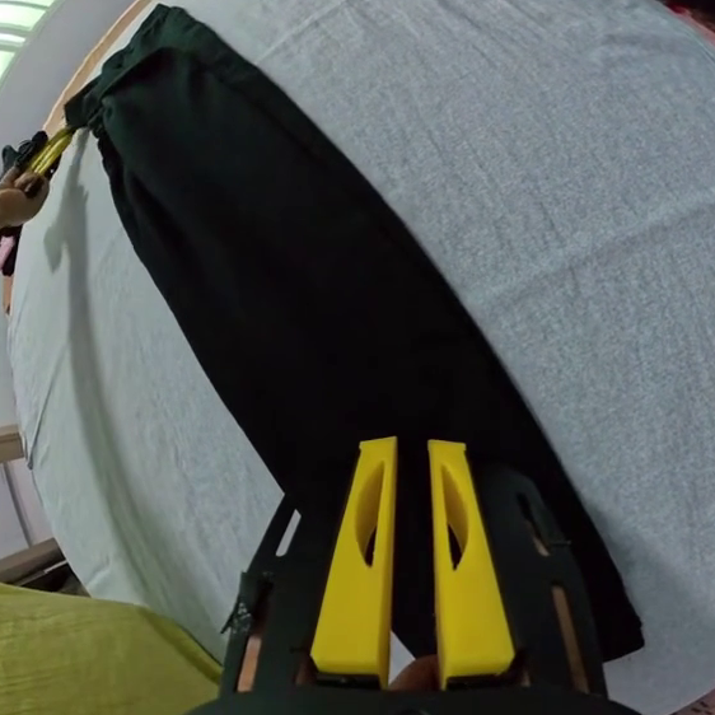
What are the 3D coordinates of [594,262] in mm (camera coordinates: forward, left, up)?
(182, -136, 65)

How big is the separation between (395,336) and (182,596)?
0.389 meters

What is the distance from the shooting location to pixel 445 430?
0.210 meters

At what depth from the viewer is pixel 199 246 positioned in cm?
32.2

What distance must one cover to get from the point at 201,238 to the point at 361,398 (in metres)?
0.222

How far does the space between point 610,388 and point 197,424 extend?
339mm

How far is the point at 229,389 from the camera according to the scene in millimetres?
298

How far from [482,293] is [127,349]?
1.299 feet

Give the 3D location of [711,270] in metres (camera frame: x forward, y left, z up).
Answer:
(0.147, -0.204, 0.072)

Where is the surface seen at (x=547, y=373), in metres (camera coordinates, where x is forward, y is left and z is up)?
(0.191, -0.111, -0.005)

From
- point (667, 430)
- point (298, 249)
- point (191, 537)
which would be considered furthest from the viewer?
point (191, 537)

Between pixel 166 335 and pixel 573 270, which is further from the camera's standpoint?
pixel 166 335

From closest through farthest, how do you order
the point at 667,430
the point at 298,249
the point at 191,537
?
the point at 667,430 → the point at 298,249 → the point at 191,537

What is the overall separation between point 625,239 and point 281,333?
239 millimetres

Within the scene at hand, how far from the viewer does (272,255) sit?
278 mm

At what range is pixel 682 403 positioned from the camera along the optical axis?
0.151m

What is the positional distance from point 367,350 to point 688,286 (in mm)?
208

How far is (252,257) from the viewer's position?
0.287 meters

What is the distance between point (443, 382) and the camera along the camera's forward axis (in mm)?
214

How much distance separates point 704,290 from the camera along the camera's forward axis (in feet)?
0.488

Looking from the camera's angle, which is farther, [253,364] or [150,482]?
[150,482]

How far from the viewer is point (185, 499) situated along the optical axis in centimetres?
33.2

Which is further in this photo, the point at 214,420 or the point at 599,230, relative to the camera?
the point at 214,420
